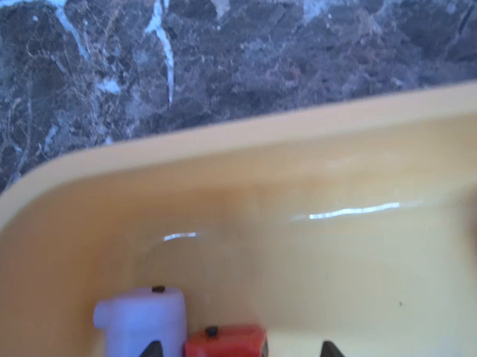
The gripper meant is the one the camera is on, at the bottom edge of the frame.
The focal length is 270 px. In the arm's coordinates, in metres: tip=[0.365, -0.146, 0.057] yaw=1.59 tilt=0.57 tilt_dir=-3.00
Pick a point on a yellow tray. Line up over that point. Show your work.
Yellow tray: at (316, 221)
Where the gripper would land: (244, 337)
Error right in the image ~ 0.036 m
Error up in the image ~ 0.046 m
Image right, in the arm's axes = (cos(yaw), sin(yaw)) = (cos(1.59), sin(1.59)) = (-0.019, 1.000)
Image up, in the arm's axes = (-sin(yaw), cos(yaw)) = (-1.000, -0.019)
Move = error right * image right + error up * image up = 0.036 * (-0.019, 1.000) + 0.046 * (-1.000, -0.019) = (-0.047, 0.035) m
Target = tip + move = (0.365, -0.146) + (-0.047, 0.035) = (0.318, -0.111) m
Length of the move = sqrt((-0.047)**2 + 0.035**2) = 0.059 m
Already lined up (within 0.02 m)? 0.059 >= 0.02, so no
